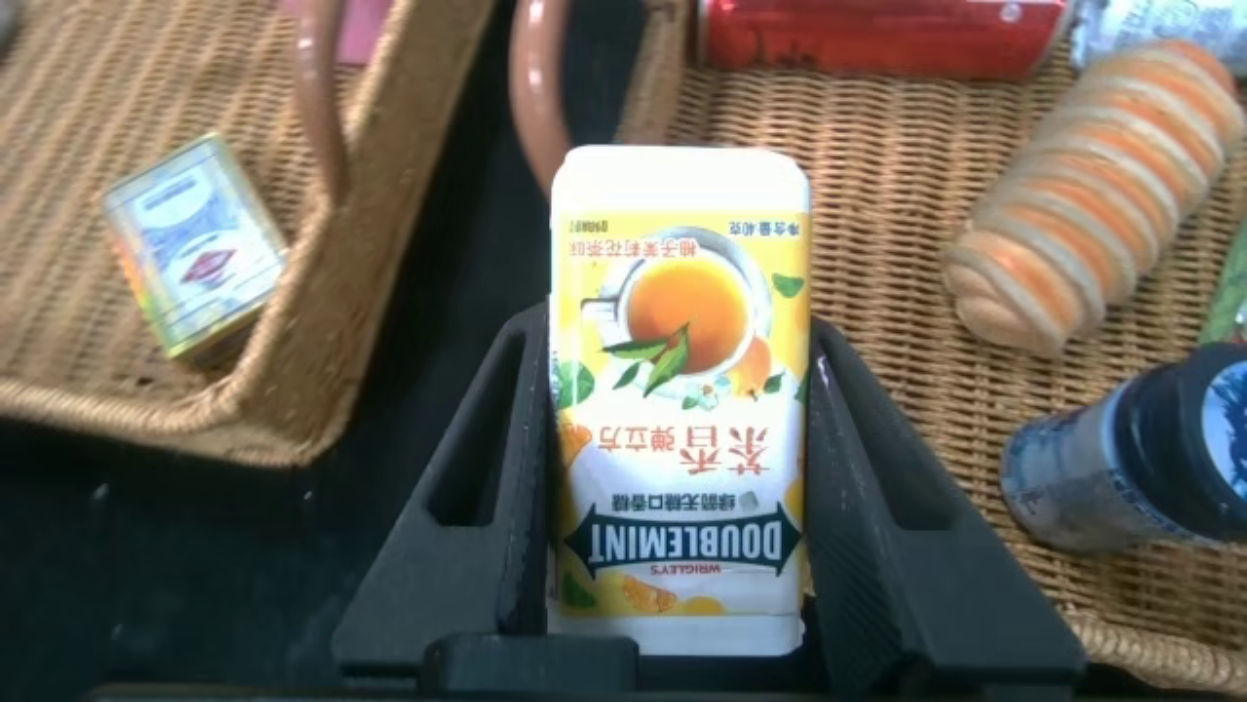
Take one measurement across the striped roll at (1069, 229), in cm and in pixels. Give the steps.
True size ≈ 14.5 cm
Edges: (984, 338), (1208, 53)
Apparent size = √((1208 − 984)² + (338 − 53)²) = 362 px
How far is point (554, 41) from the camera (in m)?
0.174
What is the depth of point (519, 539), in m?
0.077
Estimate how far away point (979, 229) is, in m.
0.239
